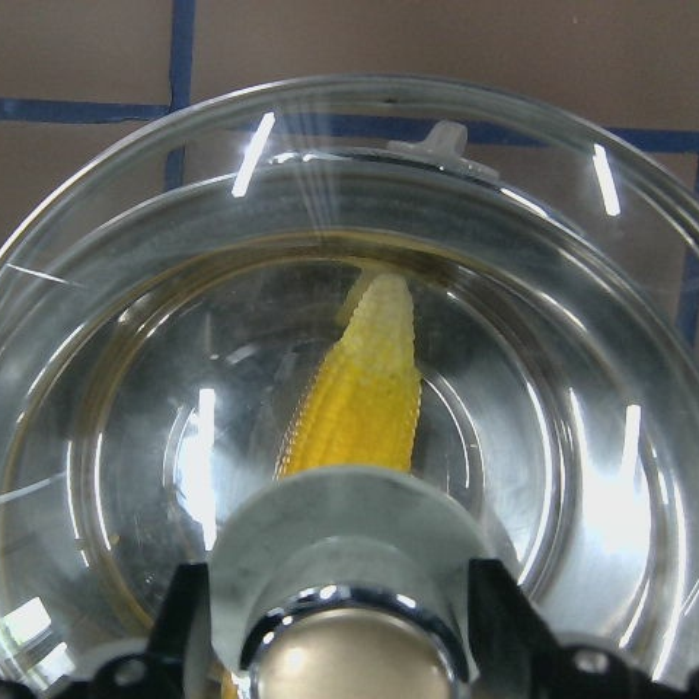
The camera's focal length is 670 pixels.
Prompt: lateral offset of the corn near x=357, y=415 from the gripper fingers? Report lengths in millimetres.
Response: To line the gripper up with the corn near x=357, y=415, it needs to move 12 mm to the right.

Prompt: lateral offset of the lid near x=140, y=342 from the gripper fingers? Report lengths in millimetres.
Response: To line the gripper up with the lid near x=140, y=342, it needs to move 67 mm to the left.

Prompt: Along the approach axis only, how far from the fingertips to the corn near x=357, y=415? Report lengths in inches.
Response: In the pointing direction, the distance still to close between the jaws and the corn near x=357, y=415 is 3.0 in.

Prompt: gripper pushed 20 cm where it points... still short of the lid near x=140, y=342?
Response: Nope.

